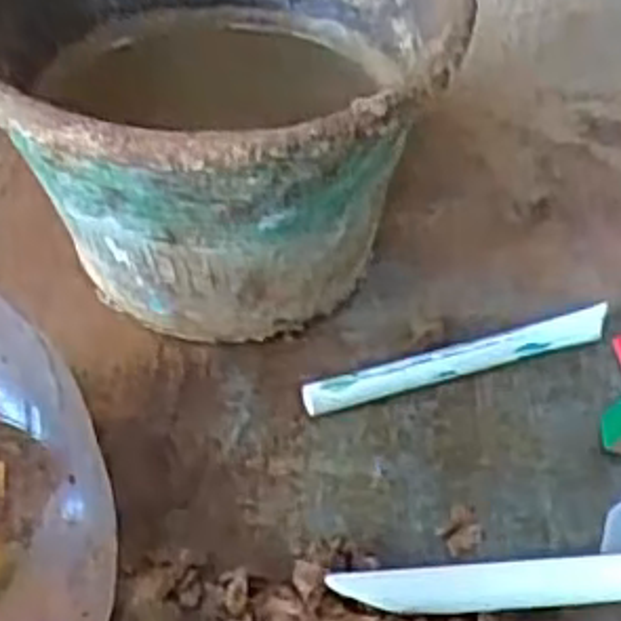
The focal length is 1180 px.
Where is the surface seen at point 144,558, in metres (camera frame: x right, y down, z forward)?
(-0.079, 0.118, 0.556)

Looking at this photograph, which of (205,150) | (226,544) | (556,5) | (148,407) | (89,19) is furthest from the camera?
(556,5)

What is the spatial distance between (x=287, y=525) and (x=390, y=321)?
144 millimetres

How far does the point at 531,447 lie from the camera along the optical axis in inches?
23.42

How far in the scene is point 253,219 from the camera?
564mm

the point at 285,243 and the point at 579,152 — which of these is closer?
the point at 285,243

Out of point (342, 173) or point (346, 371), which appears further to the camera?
point (346, 371)

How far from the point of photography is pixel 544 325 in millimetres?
628

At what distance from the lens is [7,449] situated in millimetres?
575

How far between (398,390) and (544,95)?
305 mm

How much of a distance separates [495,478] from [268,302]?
151 millimetres

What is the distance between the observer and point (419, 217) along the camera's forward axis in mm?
728

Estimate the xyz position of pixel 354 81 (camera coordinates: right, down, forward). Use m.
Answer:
(0.027, -0.135, 0.718)

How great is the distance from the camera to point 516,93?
2.676ft

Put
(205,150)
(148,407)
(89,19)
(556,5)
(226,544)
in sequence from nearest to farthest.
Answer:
(205,150)
(226,544)
(148,407)
(89,19)
(556,5)

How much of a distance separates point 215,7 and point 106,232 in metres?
0.19

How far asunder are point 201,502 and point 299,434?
6.2cm

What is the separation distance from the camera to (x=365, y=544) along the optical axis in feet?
1.81

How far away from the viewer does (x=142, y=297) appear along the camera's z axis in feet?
2.09

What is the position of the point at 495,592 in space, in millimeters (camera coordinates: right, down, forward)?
(83, 126, 514)

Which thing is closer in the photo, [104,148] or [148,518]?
[104,148]

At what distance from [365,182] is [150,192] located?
0.10 m

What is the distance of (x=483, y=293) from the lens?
26.68 inches
